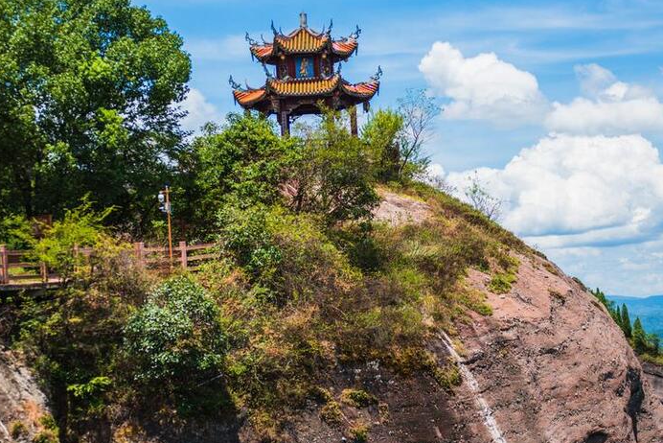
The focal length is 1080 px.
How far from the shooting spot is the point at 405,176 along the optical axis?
4581 centimetres

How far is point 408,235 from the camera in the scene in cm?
3903

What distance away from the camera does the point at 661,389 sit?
4694 cm

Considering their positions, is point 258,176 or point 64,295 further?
point 258,176

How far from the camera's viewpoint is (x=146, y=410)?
28661 mm

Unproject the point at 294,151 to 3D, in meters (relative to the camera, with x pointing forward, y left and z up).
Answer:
(39.10, 1.34, 2.53)

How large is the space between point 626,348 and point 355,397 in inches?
556

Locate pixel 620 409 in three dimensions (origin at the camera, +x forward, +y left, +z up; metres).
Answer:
(36.62, -9.62, -6.26)

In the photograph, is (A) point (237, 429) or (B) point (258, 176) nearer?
(A) point (237, 429)

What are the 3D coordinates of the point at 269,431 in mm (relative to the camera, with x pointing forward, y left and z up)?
(29333, 1678, -5682)

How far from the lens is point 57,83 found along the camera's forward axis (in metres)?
33.2

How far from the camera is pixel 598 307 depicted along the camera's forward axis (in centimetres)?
4232

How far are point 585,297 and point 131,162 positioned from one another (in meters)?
18.1

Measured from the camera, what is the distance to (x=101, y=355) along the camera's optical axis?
2896 centimetres

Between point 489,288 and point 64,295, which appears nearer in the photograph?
point 64,295

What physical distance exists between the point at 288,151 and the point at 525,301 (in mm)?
9932

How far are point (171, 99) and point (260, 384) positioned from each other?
11236mm

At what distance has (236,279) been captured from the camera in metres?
32.5

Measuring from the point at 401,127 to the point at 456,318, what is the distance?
12420mm

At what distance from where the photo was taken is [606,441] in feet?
116

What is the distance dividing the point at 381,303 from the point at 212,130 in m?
10.1
